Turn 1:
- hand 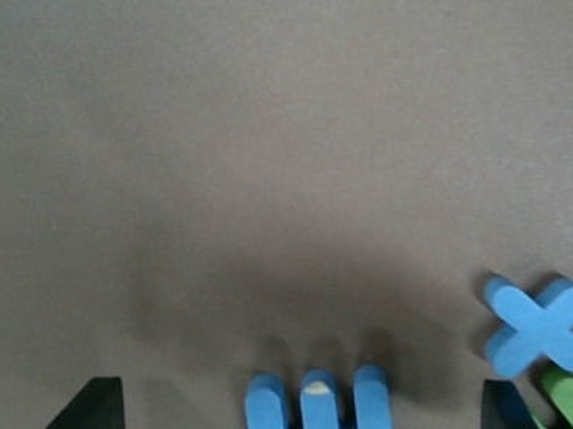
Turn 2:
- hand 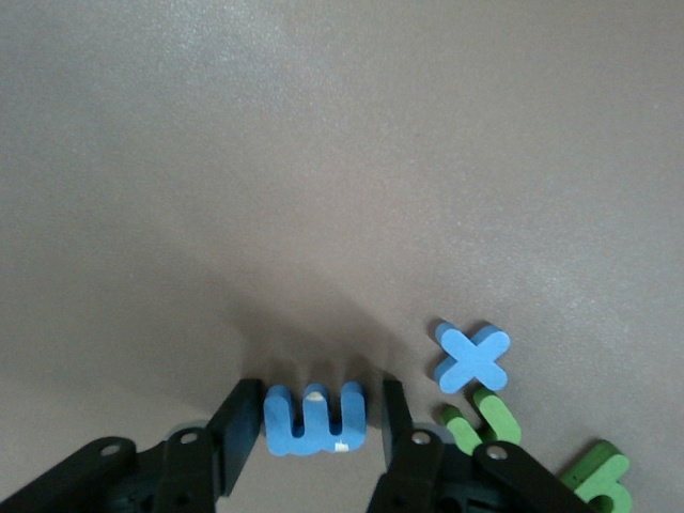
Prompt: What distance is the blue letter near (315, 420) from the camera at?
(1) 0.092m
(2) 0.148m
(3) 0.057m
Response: 2

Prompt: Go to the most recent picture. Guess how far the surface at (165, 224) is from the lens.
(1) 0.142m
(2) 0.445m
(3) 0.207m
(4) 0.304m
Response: 1

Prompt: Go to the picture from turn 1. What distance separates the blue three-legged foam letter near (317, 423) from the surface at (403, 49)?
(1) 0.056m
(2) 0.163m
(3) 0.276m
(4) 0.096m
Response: 4

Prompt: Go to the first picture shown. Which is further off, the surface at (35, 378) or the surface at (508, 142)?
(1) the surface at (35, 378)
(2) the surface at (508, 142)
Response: 1

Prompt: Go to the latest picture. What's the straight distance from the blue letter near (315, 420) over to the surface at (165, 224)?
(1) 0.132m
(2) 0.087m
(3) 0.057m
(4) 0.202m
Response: 2

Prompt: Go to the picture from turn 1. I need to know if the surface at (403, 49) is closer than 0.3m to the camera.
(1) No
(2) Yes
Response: 2

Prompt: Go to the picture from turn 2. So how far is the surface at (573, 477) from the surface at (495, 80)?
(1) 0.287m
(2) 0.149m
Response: 2

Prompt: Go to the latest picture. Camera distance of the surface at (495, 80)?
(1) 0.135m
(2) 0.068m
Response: 1

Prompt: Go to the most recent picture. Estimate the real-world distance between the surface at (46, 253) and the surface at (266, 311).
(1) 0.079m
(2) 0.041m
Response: 1

